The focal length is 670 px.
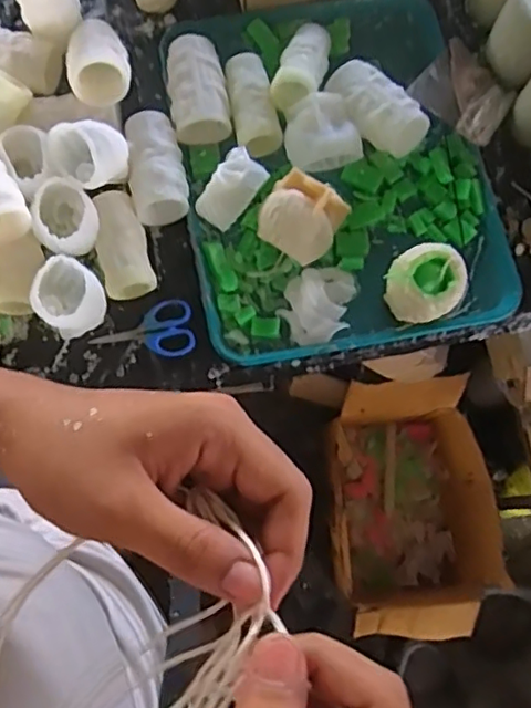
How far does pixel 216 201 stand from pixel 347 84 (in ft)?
0.67

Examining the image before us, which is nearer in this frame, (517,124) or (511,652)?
(517,124)

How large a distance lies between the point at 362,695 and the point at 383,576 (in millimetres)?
1131

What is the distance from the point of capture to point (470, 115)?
0.76 meters

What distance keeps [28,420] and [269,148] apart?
564 mm

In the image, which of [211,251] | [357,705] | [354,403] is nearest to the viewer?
[357,705]

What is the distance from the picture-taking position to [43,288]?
0.69 m

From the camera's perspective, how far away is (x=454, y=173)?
77.2 centimetres

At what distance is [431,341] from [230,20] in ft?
1.51

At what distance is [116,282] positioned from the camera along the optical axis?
0.71 metres

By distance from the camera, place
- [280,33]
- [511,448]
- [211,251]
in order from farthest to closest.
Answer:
[511,448], [280,33], [211,251]

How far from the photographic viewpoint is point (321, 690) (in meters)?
0.23

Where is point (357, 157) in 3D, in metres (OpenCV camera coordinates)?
(0.105, -0.223, 0.754)

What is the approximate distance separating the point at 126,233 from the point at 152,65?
9.45 inches

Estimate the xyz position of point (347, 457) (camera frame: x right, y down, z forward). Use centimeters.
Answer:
(15.0, 18.9, 123.0)

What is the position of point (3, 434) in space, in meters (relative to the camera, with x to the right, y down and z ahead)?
(-0.106, 0.033, 0.269)

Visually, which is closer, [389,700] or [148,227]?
[389,700]

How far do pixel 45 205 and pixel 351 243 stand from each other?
1.118ft

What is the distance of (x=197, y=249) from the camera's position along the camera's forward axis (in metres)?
0.73

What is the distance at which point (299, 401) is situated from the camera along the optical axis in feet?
4.23

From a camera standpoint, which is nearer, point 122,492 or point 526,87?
point 122,492

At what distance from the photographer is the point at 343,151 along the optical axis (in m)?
0.73

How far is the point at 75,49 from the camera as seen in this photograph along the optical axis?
724 millimetres
